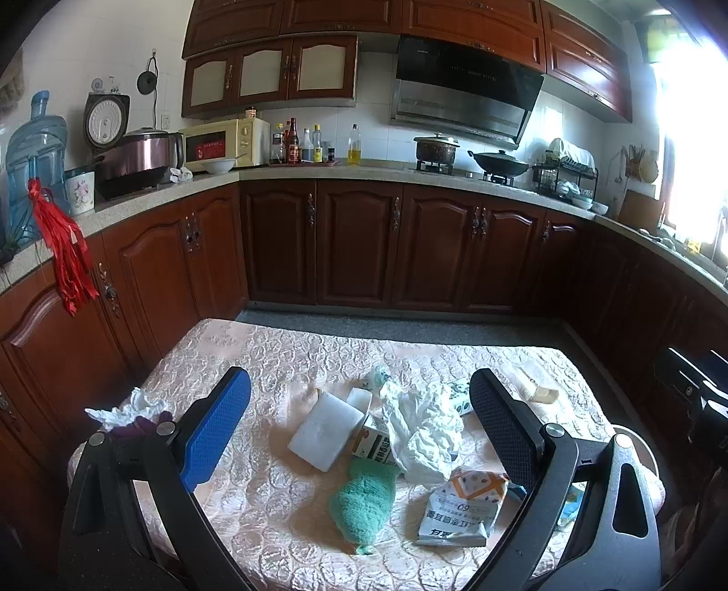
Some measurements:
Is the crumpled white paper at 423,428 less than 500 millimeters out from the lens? yes
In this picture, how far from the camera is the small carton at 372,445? Estimated at 27.6 centimeters.
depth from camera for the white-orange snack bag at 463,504 Estimated at 21.7 centimeters.
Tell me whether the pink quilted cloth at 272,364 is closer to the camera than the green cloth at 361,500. no
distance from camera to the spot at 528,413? Its depth is about 7.5 centimeters.
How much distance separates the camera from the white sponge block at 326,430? Close to 28.3 centimeters.
